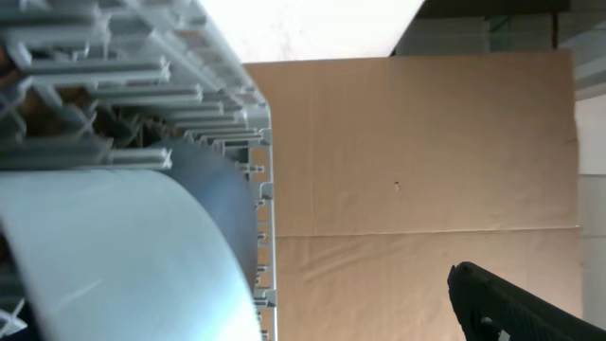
In this picture, how far from the camera is the spot at (507, 217)?
Along the camera's viewing axis, the spot at (507, 217) is 688 millimeters out.
In this picture, how far from the camera is the spot at (569, 87)?
Along the camera's viewing axis, the spot at (569, 87) is 683 millimeters out.
In this picture, how far from the camera is the spot at (459, 110)?
Along the camera's viewing axis, the spot at (459, 110) is 698 millimeters out.
